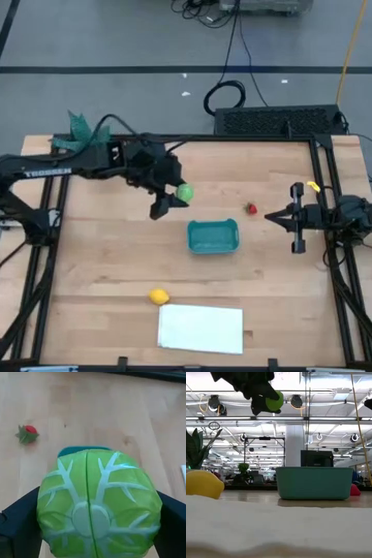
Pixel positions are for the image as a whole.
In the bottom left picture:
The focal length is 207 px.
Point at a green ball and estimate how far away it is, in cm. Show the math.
Pixel: (96, 508)
Endpoints: (37, 502), (160, 513)
Size in pixels = √((160 - 37)² + (513 - 502)²) = 123 px
Physical size ≈ 4.9 cm
Distance from the camera = focal length · physical size / size in pixels = 207 · 4.9 / 123 = 8.2 cm
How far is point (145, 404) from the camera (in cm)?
50.7
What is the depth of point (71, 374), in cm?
51.0
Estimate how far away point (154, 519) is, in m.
0.077
